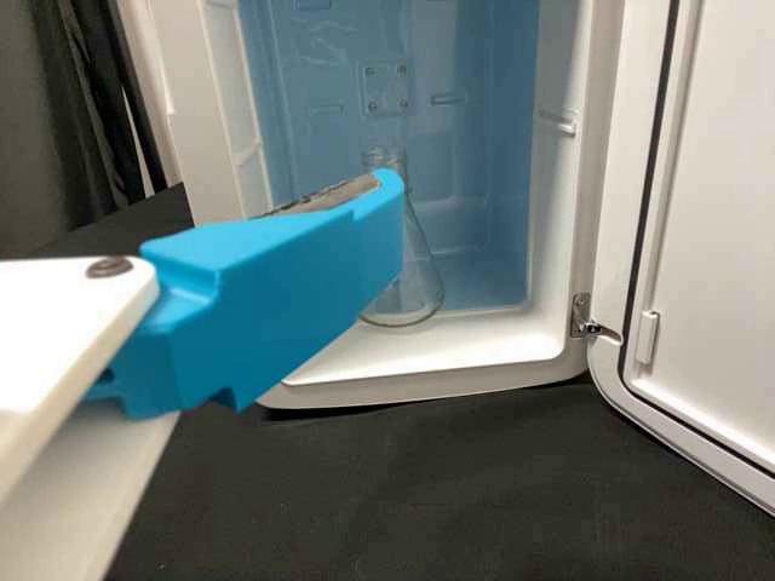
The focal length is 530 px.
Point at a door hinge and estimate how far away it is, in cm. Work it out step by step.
Position in the image: (583, 326)
Edge pixels: (586, 293), (586, 335)
Span in the image = 335 - 293 = 42 px
Real span ≈ 2.9 cm
Distance = focal length · real span / span in the image = 530 · 2.9 / 42 = 36.6 cm
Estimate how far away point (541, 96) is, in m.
0.371
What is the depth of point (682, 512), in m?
0.294
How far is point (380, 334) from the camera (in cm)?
43.1
